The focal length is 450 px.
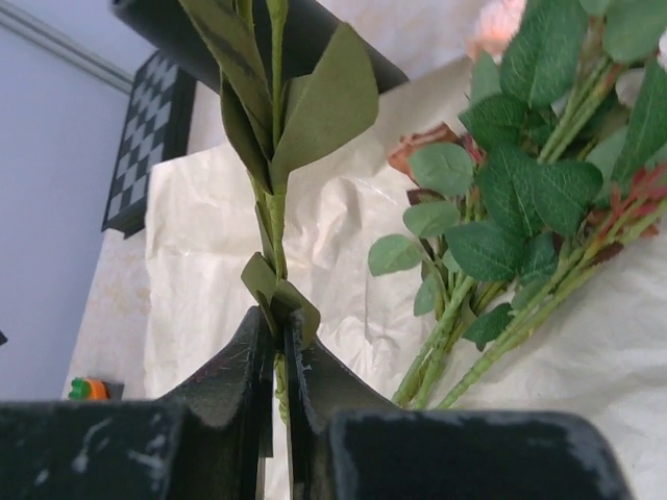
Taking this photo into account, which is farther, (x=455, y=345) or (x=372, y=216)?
(x=372, y=216)

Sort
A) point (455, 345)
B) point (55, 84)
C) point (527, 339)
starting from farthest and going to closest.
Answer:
point (55, 84) → point (455, 345) → point (527, 339)

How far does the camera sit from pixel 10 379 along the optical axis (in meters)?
0.669

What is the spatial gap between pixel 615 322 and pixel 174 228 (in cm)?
36.7

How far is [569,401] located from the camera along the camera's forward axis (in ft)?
0.763

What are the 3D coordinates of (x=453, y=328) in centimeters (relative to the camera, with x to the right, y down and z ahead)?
(7.2, 4.8, 27.9)

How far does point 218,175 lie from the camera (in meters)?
0.383

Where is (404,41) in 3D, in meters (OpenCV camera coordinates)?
(0.061, -0.181, 0.397)

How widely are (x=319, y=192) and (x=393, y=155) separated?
0.074 meters

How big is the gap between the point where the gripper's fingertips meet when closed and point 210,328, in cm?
29.3

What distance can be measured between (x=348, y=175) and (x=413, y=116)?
6.5 cm

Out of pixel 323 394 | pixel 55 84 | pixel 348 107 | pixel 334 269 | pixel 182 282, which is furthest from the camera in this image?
pixel 55 84

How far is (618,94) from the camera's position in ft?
0.758

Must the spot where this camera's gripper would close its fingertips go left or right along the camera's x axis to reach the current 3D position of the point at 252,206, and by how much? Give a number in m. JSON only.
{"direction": "left", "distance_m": 0.048}

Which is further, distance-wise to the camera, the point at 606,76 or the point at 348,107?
the point at 606,76

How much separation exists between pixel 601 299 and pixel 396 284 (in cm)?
12.5

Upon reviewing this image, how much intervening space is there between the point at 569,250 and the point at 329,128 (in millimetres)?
159

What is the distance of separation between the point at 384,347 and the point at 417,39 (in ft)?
0.847

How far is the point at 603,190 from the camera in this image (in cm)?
21.7

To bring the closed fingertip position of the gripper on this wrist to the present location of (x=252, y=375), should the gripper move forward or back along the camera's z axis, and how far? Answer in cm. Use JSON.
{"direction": "back", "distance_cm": 6.0}

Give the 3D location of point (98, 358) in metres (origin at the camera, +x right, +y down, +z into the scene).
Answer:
(-0.339, 0.157, 0.618)

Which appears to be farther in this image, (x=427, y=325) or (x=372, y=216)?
(x=372, y=216)

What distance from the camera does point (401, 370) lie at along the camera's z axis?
0.981ft

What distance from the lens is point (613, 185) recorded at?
0.700 feet

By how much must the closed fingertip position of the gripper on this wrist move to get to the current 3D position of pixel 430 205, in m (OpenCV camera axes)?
(0.074, -0.047, 0.122)

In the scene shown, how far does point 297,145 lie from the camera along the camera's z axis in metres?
0.118

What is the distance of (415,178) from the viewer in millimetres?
307
